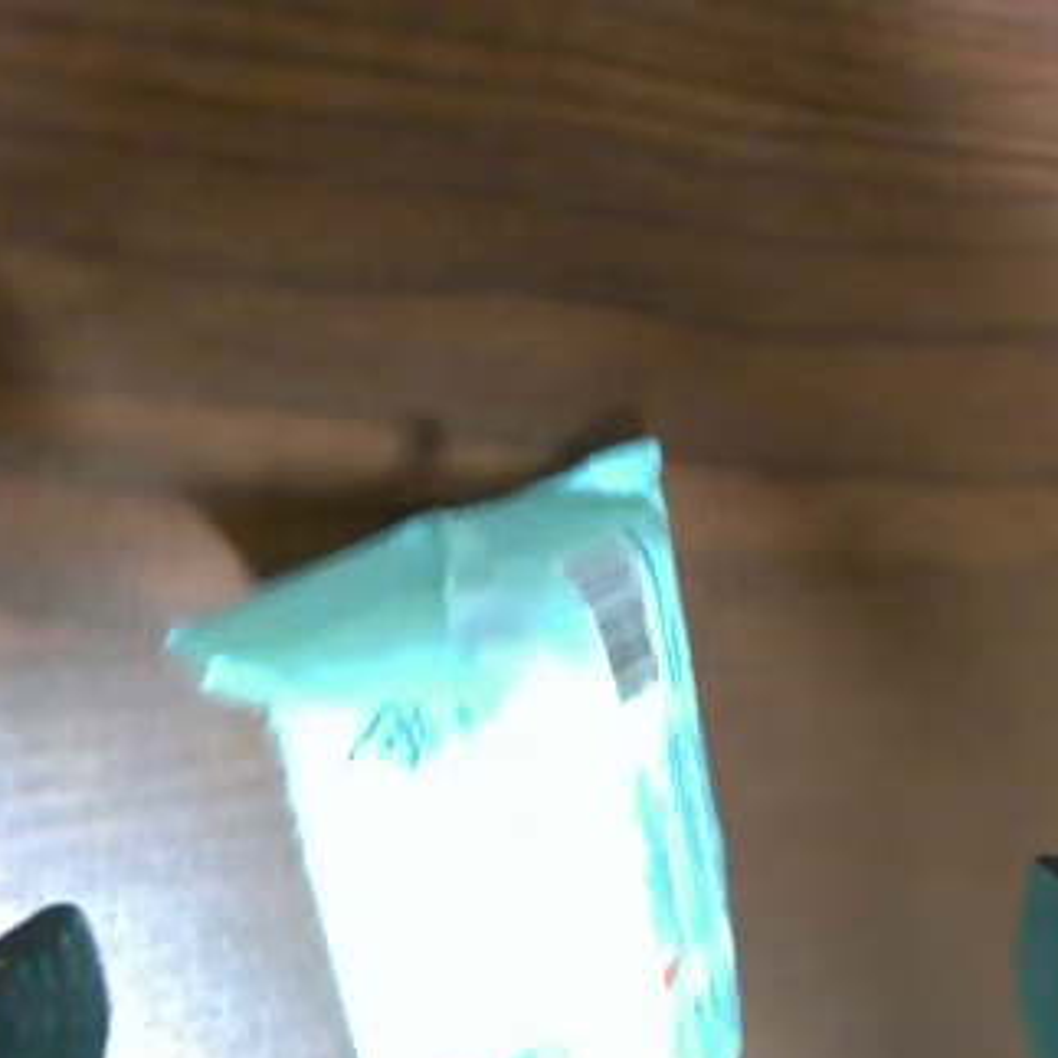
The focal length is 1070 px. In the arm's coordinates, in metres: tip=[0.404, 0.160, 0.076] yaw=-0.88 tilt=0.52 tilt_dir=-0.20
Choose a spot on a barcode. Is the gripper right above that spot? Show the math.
Barcode: at (614, 555)
Going straight down, the gripper lands at: (316, 743)
Error right in the picture ≈ 0.036 m
Error up in the picture ≈ 0.033 m
Picture right, in the arm's axes = (cos(yaw), sin(yaw)) = (cos(-0.88), sin(-0.88)) = (0.637, -0.771)
Picture up, in the arm's axes = (-sin(yaw), cos(yaw)) = (0.771, 0.637)
Move = error right × picture right + error up × picture up = 0.036 × (0.637, -0.771) + 0.033 × (0.771, 0.637) = (0.048, -0.007) m
Goal = tip + move = (0.404, 0.160) + (0.048, -0.007) = (0.452, 0.153) m
Length of the move = √(0.048² + (-0.007)²) = 0.049 m
Lined up (within 0.02 m)? 0.049 ≥ 0.02, so no
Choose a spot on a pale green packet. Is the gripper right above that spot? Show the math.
Pale green packet: at (460, 666)
Going straight down, the gripper lands at: (316, 743)
Error right in the picture ≈ 0.011 m
Error up in the picture ≈ 0.020 m
Picture right, in the arm's axes = (cos(yaw), sin(yaw)) = (cos(-0.88), sin(-0.88)) = (0.637, -0.771)
Picture up, in the arm's axes = (-sin(yaw), cos(yaw)) = (0.771, 0.637)
Move = error right × picture right + error up × picture up = 0.011 × (0.637, -0.771) + 0.020 × (0.771, 0.637) = (0.022, 0.004) m
Goal = tip + move = (0.404, 0.160) + (0.022, 0.004) = (0.426, 0.164) m
Length of the move = √(0.022² + 0.004²) = 0.022 m
Lined up (within 0.02 m)? 0.022 ≥ 0.02, so no
